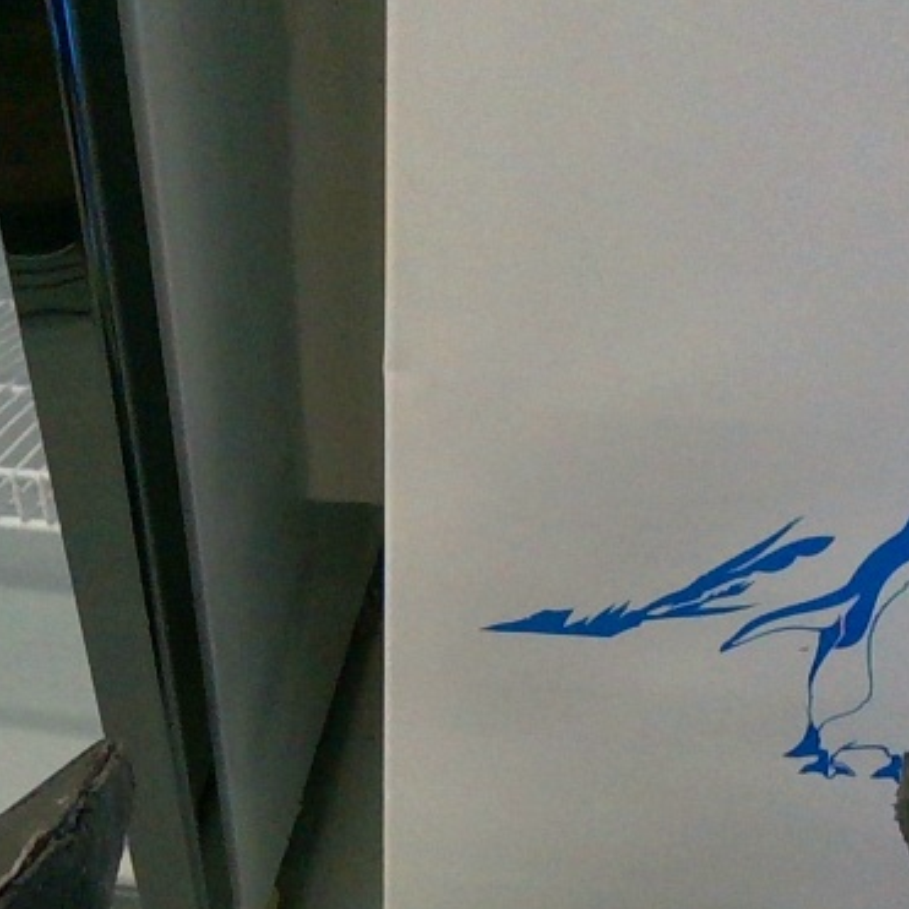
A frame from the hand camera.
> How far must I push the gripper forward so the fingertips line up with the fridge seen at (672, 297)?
7.3 in
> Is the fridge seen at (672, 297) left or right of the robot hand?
Right
